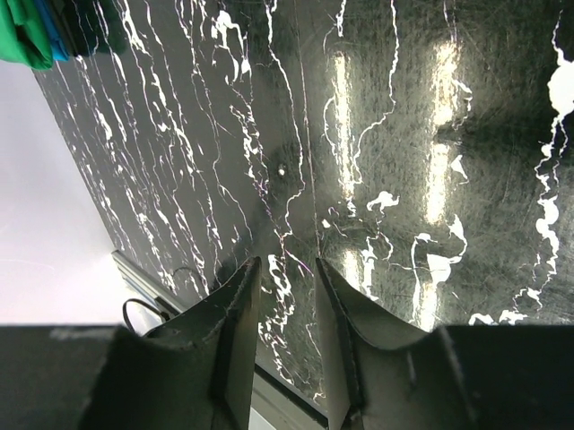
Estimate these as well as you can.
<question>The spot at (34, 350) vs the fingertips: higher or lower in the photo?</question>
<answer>lower</answer>
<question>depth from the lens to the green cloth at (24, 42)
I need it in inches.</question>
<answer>14.2</answer>
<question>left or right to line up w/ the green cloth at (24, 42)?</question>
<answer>left</answer>
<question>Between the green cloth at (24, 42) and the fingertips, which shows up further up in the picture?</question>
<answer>the green cloth at (24, 42)</answer>
